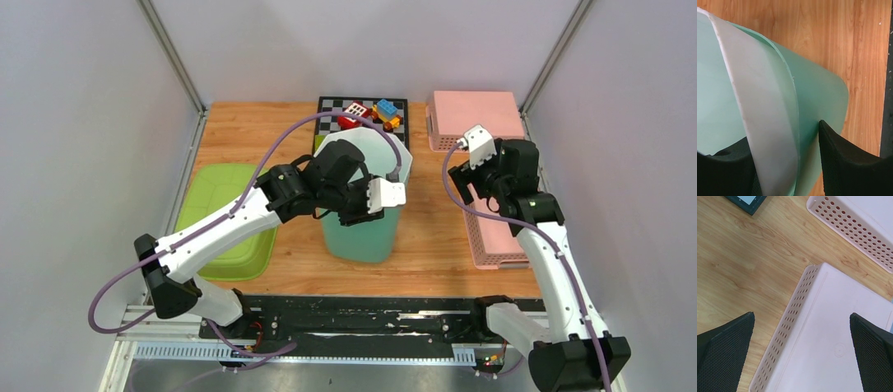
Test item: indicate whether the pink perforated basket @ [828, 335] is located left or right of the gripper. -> right
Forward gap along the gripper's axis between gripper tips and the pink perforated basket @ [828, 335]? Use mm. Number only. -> 63
